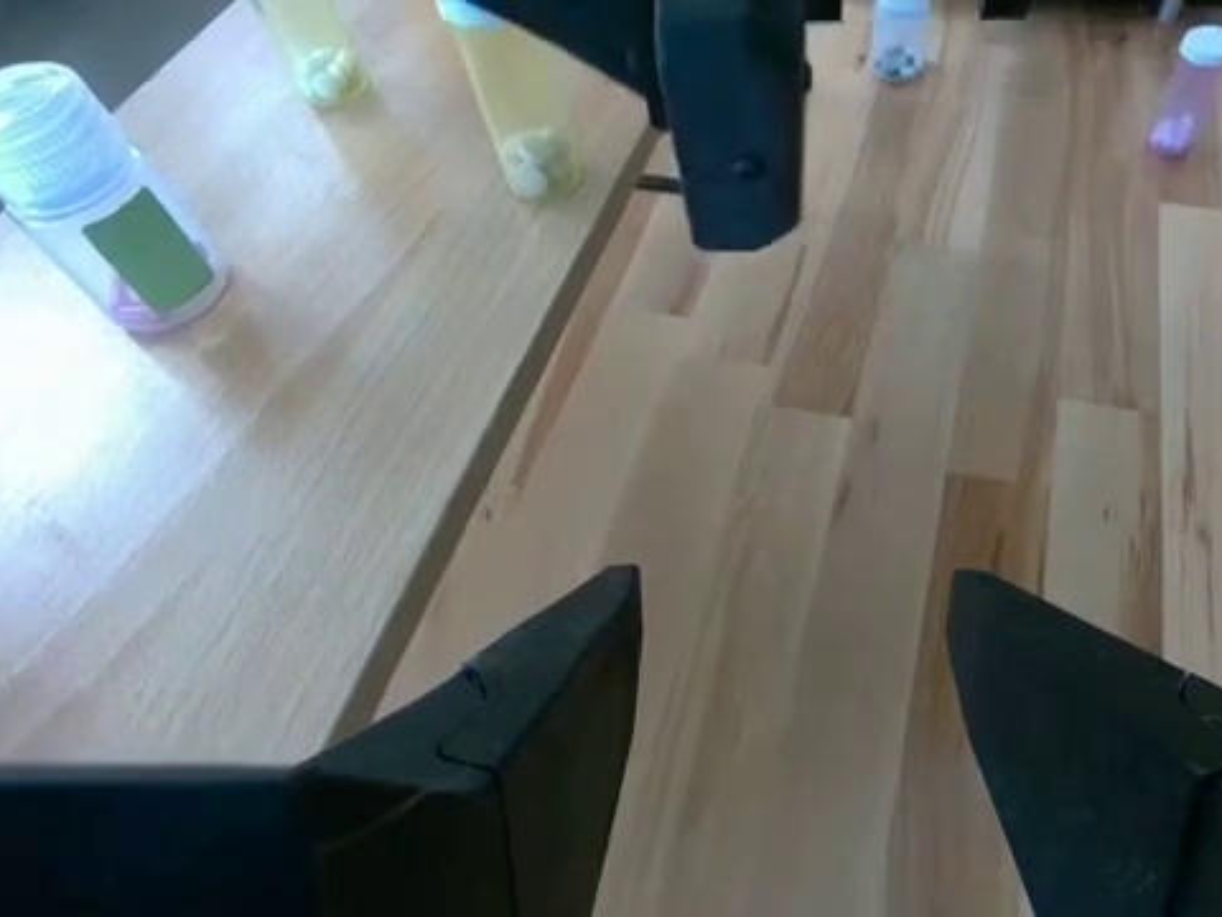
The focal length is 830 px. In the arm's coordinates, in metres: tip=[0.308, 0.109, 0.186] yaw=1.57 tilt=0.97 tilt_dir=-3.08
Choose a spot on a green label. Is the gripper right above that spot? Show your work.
Green label: at (138, 240)
Where the gripper would land: (821, 876)
Error right in the image ≈ -0.163 m
Error up in the image ≈ 0.117 m
Image right, in the arm's axes = (cos(yaw), sin(yaw)) = (cos(1.57), sin(1.57)) = (0.001, 1.000)
Image up, in the arm's axes = (-sin(yaw), cos(yaw)) = (-1.000, 0.001)
Move = error right × image right + error up × image up = -0.163 × (0.001, 1.000) + 0.117 × (-1.000, 0.001) = (-0.117, -0.163) m
Goal = tip + move = (0.308, 0.109) + (-0.117, -0.163) = (0.191, -0.054) m
Distance to move = √((-0.117)² + (-0.163)²) = 0.201 m
Lined up (within 0.02 m)? 0.201 ≥ 0.02, so no
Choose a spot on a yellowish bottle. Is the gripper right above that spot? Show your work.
Yellowish bottle: at (540, 90)
Where the gripper would land: (821, 876)
Error right in the image ≈ -0.071 m
Error up in the image ≈ 0.185 m
Image right, in the arm's axes = (cos(yaw), sin(yaw)) = (cos(1.57), sin(1.57)) = (0.001, 1.000)
Image up, in the arm's axes = (-sin(yaw), cos(yaw)) = (-1.000, 0.001)
Move = error right × image right + error up × image up = -0.071 × (0.001, 1.000) + 0.185 × (-1.000, 0.001) = (-0.185, -0.071) m
Goal = tip + move = (0.308, 0.109) + (-0.185, -0.071) = (0.123, 0.038) m
Distance to move = √((-0.185)² + (-0.071)²) = 0.198 m
Lined up (within 0.02 m)? 0.198 ≥ 0.02, so no
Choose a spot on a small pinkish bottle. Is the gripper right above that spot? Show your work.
Small pinkish bottle: at (1207, 49)
Where the gripper would land: (821, 876)
Error right in the image ≈ 0.215 m
Error up in the image ≈ 0.359 m
Image right, in the arm's axes = (cos(yaw), sin(yaw)) = (cos(1.57), sin(1.57)) = (0.001, 1.000)
Image up, in the arm's axes = (-sin(yaw), cos(yaw)) = (-1.000, 0.001)
Move = error right × image right + error up × image up = 0.215 × (0.001, 1.000) + 0.359 × (-1.000, 0.001) = (-0.359, 0.215) m
Goal = tip + move = (0.308, 0.109) + (-0.359, 0.215) = (-0.051, 0.324) m
Distance to move = √((-0.359)² + 0.215²) = 0.418 m
Lined up (within 0.02 m)? 0.418 ≥ 0.02, so no
